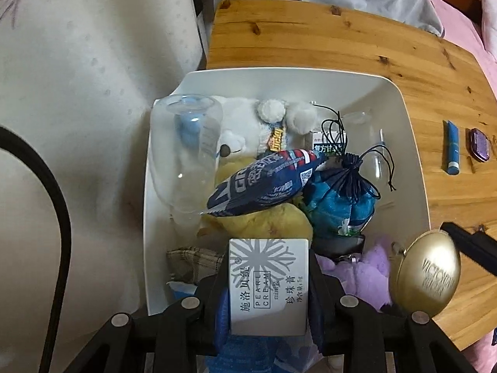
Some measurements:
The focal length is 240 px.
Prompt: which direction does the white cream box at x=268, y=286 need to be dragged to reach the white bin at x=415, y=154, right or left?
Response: right

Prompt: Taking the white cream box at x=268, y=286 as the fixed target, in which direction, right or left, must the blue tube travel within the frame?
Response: left

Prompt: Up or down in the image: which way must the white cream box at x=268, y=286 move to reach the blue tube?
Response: up

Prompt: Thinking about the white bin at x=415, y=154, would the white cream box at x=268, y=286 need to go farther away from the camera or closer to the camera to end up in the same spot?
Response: farther

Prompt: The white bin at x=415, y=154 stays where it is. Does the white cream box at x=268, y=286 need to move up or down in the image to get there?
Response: up

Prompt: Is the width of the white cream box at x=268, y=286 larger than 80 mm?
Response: no

